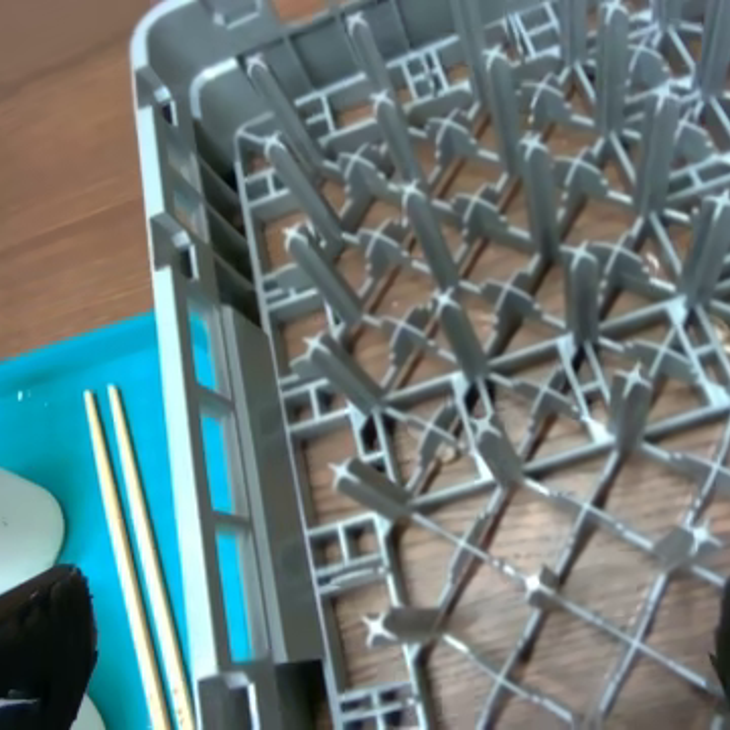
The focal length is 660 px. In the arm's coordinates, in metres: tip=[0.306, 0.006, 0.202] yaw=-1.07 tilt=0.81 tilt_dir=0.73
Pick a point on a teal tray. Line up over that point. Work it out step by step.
Teal tray: at (7, 412)
Spot straight below the gripper: (519, 607)
Offset right in the image: about -0.306 m
Offset up in the image: about 0.110 m
Image right, in the arm's axes = (cos(yaw), sin(yaw)) = (cos(-1.07), sin(-1.07)) = (0.480, -0.877)
Image up, in the arm's axes = (-sin(yaw), cos(yaw)) = (0.877, 0.480)
Move = offset right * image right + offset up * image up = -0.306 * (0.480, -0.877) + 0.110 * (0.877, 0.480) = (-0.050, 0.321) m
Target = tip + move = (0.306, 0.006) + (-0.050, 0.321) = (0.256, 0.327) m
Distance to move = sqrt((-0.050)^2 + 0.321^2) = 0.325 m
Lined up before the move (within 0.02 m)? 0.325 >= 0.02, so no
